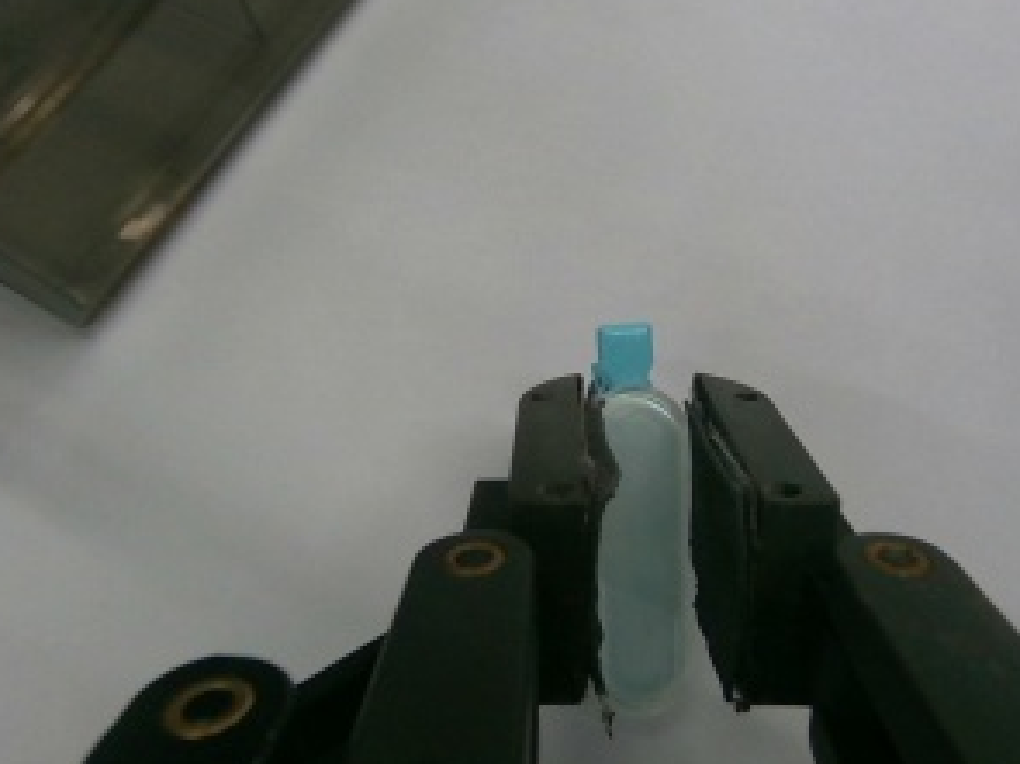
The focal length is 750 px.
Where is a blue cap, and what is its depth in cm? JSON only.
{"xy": [624, 337], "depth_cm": 9.8}
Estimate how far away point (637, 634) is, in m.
0.097
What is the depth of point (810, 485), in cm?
7.7
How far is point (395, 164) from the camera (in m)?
0.148
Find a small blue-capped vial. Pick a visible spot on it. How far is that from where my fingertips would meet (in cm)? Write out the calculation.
Where the fingertips would meet: at (634, 454), depth ≈ 11.2 cm
Small blue-capped vial: at (644, 513), depth ≈ 9.7 cm
Forward = object depth − fingertip depth = 9.7 − 11.2 = -1.5 cm
Right of the fingertips ≈ 0.0 cm
Down from the fingertips ≈ 0.6 cm
Total distance = √(forward² + right² + down²) = √((-1.5)² + 0.0² + 0.6²) = 1.6 cm
